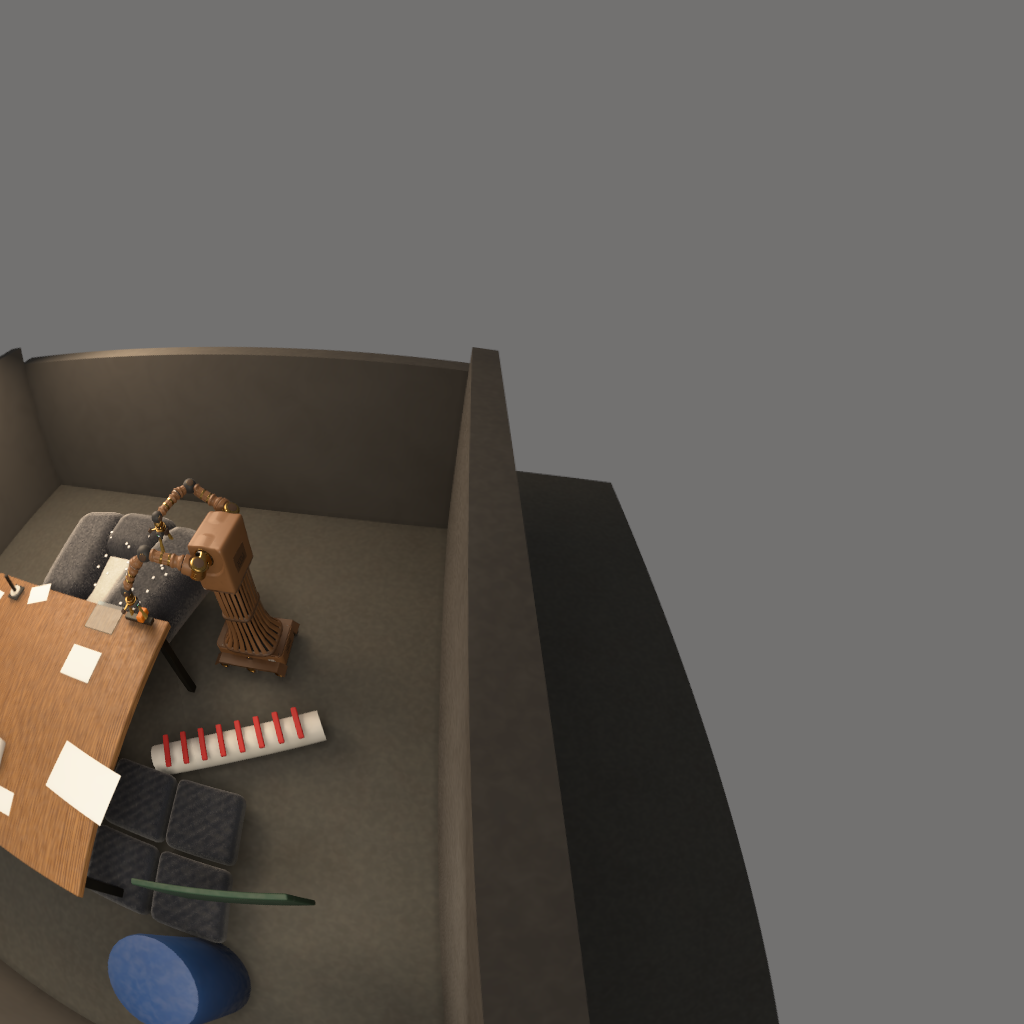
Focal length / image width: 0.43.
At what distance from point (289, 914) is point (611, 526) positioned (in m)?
4.497

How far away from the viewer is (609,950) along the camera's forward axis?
158.8cm

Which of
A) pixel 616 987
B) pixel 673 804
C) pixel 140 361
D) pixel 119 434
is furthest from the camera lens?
pixel 119 434

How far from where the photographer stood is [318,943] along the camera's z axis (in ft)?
4.528

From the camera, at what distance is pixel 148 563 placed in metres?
2.332

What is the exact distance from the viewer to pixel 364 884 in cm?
173.9

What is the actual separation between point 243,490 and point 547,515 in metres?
3.149

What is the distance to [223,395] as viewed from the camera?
317.8cm

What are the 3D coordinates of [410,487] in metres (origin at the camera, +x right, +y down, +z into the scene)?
(-0.914, -0.221, 3.930)

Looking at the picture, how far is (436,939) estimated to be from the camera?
1559 millimetres

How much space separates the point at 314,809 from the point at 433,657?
4.597 feet

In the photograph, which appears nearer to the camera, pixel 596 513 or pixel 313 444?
pixel 313 444

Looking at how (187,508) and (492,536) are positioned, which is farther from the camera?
(187,508)

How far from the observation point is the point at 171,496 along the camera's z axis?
2069 mm

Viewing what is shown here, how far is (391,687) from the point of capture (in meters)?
2.825

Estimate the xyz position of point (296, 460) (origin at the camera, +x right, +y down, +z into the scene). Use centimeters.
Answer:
(-193.3, -46.2, 365.0)

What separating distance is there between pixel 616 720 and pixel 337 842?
2054 millimetres

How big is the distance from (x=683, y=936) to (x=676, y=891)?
324mm

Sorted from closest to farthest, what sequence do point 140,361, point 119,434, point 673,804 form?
point 673,804 < point 140,361 < point 119,434

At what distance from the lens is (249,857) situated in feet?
5.434

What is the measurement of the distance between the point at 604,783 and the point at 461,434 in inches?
103.45

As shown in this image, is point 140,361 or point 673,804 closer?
point 673,804

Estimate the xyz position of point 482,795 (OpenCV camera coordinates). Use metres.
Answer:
(-0.064, 0.612, 0.824)
